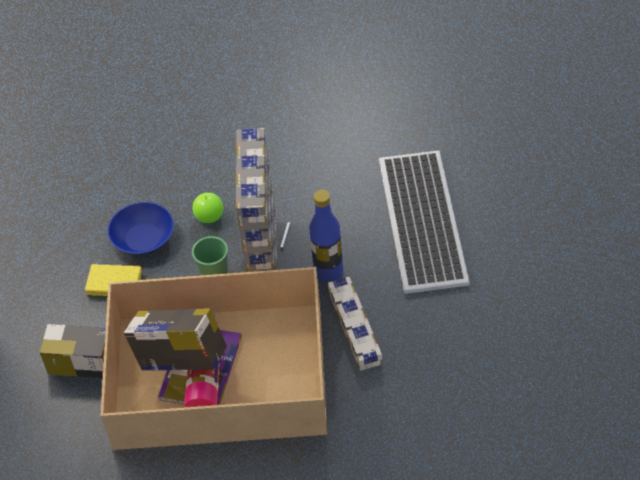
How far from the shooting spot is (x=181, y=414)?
2.537 m

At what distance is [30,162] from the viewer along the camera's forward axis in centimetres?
309.1

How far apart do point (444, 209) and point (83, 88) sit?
0.902 m

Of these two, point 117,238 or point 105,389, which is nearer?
point 105,389

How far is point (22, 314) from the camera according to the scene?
2831 mm

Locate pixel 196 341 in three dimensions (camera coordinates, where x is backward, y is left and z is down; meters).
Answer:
(-2.560, 0.224, 0.184)

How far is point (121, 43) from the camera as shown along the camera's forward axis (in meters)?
3.312

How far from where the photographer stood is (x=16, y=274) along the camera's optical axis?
2896mm

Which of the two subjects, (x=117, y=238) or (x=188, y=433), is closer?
(x=188, y=433)

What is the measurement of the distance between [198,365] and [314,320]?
28.6 cm

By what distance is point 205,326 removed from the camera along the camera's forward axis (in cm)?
257.2

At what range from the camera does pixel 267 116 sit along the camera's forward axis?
313.4 centimetres

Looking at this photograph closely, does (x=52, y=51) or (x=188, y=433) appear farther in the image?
(x=52, y=51)

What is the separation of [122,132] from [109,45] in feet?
0.944

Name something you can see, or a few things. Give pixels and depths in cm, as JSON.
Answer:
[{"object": "sponge", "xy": [108, 275], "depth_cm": 284.9}]

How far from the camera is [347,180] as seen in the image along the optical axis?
3.002 meters

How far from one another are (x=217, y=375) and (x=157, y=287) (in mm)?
221

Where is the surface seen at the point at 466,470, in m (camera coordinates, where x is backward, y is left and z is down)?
(-2.548, -0.264, 0.416)
